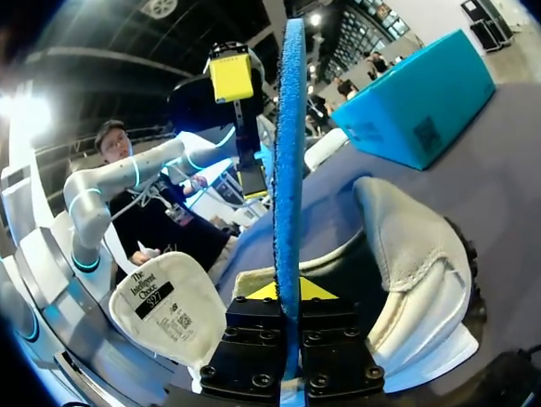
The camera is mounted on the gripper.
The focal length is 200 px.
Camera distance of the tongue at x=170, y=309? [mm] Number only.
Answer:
103
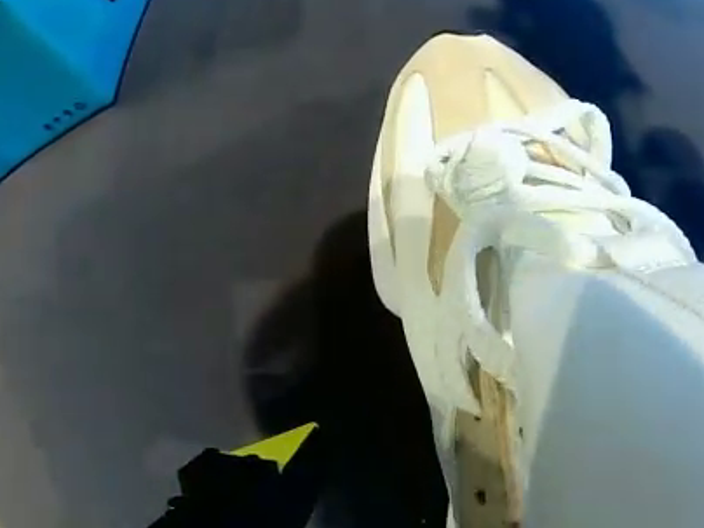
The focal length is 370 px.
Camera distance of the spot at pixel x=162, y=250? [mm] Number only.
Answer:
188
